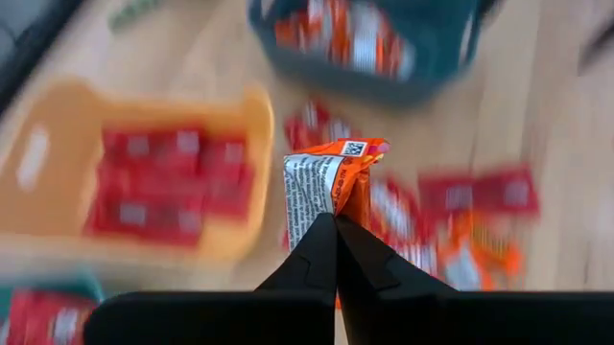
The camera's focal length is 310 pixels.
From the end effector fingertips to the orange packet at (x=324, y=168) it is 0.022m.
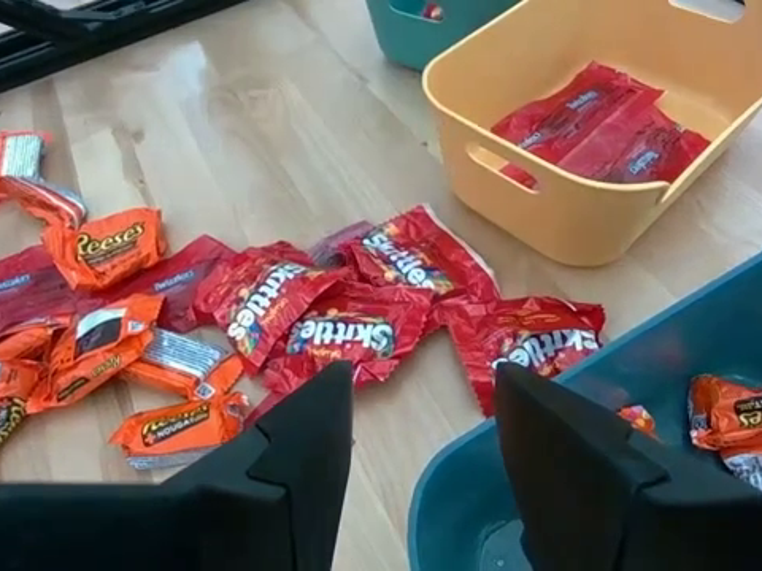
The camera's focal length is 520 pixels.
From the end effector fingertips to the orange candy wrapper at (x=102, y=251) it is 0.285m.
